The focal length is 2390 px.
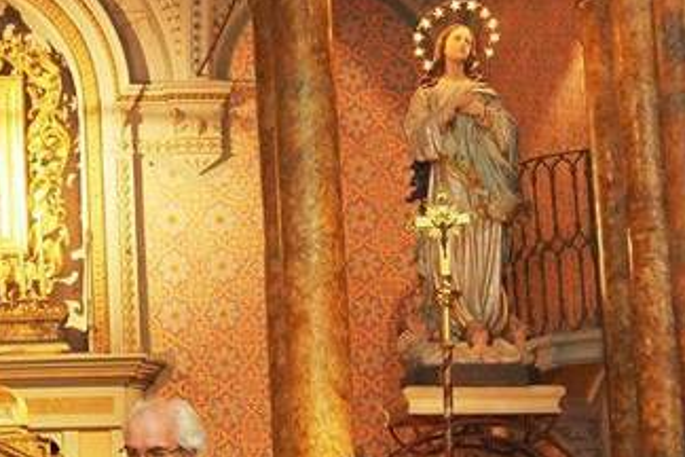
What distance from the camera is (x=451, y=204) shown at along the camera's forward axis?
15348mm

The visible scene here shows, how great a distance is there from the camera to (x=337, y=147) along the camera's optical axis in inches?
561

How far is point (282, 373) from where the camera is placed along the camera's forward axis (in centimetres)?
1411

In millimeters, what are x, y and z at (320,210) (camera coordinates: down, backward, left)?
(-106, -14051, 131)

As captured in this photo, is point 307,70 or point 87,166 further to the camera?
point 87,166

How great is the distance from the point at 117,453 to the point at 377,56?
150 inches

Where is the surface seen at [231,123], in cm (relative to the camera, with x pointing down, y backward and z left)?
(-82, -1866, 87)

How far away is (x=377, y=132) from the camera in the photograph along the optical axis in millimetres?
18799

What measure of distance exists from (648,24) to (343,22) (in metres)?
4.66

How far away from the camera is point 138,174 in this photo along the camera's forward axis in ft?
60.7

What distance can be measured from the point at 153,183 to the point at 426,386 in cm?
424

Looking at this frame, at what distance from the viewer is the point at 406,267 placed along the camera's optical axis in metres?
18.6

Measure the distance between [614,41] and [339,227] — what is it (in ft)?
7.44

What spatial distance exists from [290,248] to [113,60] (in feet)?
16.7

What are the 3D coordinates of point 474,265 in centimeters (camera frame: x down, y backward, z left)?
(24, -1540, -85)

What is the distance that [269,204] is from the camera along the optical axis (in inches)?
588

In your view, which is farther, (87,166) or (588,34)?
(87,166)

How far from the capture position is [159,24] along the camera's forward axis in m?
18.8

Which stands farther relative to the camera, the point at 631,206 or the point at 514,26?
the point at 514,26

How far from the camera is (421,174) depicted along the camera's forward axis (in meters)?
15.5

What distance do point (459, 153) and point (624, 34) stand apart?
4.47ft
